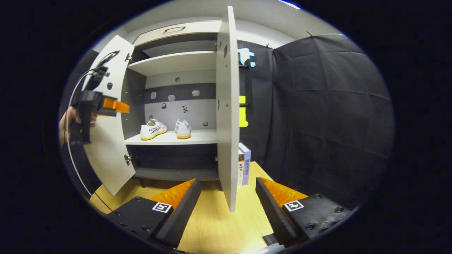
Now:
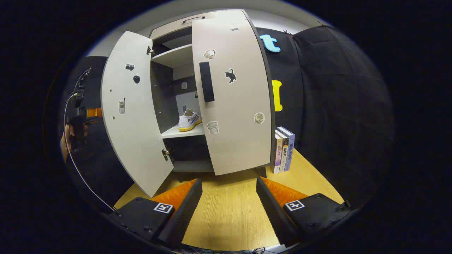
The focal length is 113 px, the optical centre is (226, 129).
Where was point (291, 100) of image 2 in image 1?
[258, 116]
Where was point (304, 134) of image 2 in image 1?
[270, 149]
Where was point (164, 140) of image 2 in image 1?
[127, 146]
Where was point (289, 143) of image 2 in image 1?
[244, 158]
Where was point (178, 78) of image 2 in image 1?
[150, 87]
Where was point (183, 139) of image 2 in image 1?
[147, 147]
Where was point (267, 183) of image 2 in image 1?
on the gripper
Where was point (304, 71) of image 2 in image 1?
[275, 88]
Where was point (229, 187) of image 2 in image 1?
hidden
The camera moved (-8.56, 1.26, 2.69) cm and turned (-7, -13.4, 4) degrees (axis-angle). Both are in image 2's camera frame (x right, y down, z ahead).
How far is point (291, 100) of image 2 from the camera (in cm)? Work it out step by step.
Same point in image 1: (258, 116)
Lens distortion: too large to triangulate
Depth ~ 84.5 cm
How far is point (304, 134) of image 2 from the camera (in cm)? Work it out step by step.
Same point in image 1: (270, 149)
Lens distortion: too large to triangulate
Depth ~ 92.5 cm
